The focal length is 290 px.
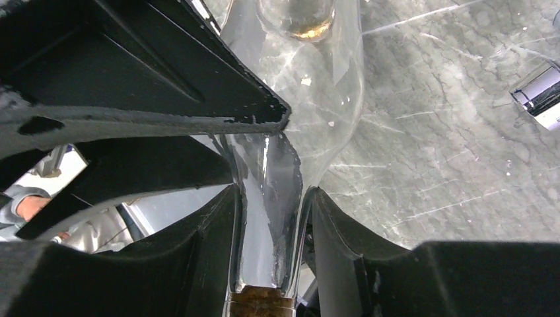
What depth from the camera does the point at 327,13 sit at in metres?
0.23

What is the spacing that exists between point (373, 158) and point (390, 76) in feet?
0.27

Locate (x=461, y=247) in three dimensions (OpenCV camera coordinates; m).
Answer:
(0.020, 0.010, 0.033)

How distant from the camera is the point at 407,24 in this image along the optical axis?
0.22 meters

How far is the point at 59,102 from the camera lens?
80 millimetres

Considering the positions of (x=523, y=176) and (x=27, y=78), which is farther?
(x=523, y=176)

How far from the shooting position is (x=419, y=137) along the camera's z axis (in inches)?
9.96

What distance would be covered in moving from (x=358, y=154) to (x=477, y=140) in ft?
0.34

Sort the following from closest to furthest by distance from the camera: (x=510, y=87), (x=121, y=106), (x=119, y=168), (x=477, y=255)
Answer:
(x=477, y=255)
(x=121, y=106)
(x=119, y=168)
(x=510, y=87)

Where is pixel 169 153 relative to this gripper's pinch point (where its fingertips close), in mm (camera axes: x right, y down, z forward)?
(-70, -21, 38)

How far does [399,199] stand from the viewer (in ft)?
0.95

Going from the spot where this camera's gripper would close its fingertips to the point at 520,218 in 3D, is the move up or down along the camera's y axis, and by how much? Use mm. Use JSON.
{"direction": "down", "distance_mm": 32}

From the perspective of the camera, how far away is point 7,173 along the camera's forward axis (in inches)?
5.40

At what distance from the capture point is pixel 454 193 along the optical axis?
25.7 cm

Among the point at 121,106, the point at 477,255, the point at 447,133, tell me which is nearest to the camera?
the point at 477,255

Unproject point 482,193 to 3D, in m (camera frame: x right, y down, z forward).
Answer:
(0.169, 0.031, 0.244)

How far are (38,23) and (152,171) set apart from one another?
0.367 ft

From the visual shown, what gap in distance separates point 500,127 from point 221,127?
0.22 meters

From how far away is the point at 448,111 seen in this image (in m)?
0.23

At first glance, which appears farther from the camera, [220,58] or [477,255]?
[220,58]

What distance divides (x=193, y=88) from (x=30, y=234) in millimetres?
131

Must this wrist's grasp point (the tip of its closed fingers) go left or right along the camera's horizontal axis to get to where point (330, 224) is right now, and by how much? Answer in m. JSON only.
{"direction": "right", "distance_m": 0.020}

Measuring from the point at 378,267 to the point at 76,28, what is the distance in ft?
0.36

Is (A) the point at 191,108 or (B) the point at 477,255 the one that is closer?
(B) the point at 477,255

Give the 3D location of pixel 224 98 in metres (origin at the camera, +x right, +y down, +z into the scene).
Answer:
(-0.022, -0.021, 0.103)

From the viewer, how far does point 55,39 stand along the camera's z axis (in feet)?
0.28

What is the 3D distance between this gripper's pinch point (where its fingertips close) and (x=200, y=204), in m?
0.39
